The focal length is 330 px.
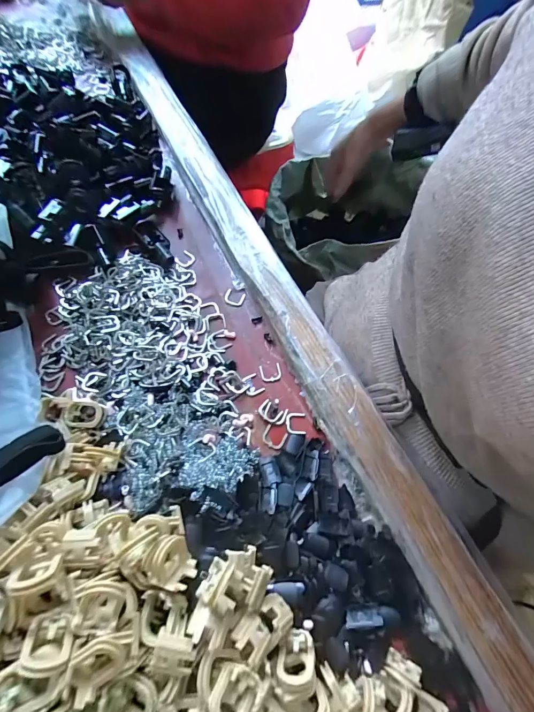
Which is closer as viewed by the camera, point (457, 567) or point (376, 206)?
point (457, 567)

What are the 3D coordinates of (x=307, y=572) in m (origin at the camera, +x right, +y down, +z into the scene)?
(0.028, 0.148, 0.226)

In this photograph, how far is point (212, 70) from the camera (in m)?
0.57

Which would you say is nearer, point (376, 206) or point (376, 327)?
point (376, 327)

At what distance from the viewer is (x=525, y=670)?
211mm

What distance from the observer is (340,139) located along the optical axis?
1371mm

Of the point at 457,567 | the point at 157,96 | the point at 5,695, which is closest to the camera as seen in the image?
the point at 5,695

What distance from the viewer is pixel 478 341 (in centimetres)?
16.9

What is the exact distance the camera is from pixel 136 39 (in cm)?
50.0

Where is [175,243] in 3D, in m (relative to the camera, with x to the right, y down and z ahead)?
(-0.100, -0.123, 0.362)

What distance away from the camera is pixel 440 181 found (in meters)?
0.19

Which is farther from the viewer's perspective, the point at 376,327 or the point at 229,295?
the point at 229,295

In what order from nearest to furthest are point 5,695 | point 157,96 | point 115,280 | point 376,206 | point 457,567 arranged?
point 5,695 < point 457,567 < point 115,280 < point 157,96 < point 376,206

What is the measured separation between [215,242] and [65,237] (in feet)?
0.48

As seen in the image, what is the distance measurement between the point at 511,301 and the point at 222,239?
28.4cm

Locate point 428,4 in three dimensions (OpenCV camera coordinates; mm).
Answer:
(562, -1224, 1154)

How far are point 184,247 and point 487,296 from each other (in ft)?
0.97

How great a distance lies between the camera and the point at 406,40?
122.0 centimetres

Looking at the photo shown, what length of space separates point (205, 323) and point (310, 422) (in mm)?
137

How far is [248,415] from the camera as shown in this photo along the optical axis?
28.5 cm

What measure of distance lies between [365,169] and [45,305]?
19.56 inches

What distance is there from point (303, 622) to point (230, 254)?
0.32 m

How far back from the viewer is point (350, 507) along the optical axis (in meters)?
0.26
